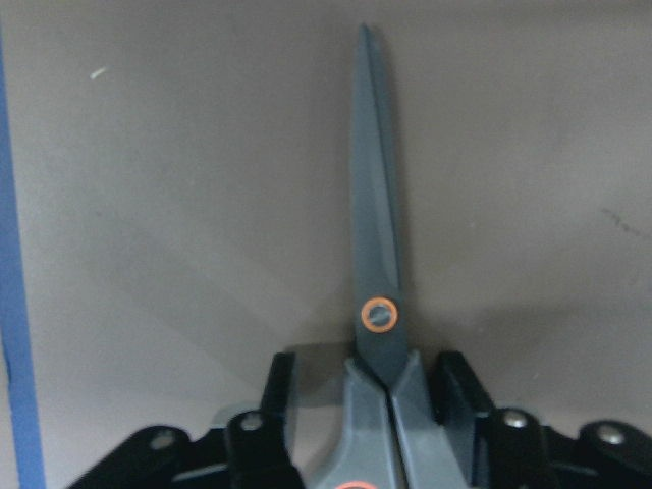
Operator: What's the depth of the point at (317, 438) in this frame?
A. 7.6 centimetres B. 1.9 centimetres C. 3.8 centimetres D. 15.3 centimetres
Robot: D
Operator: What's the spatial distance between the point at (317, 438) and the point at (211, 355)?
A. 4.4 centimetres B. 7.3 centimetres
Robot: A
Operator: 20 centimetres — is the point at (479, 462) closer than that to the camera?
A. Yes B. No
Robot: A
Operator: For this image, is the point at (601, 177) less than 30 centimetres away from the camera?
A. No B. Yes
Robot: B
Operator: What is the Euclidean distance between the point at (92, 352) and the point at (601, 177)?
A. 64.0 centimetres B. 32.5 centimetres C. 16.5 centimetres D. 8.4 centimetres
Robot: C
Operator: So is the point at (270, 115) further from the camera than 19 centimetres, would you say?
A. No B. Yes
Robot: A
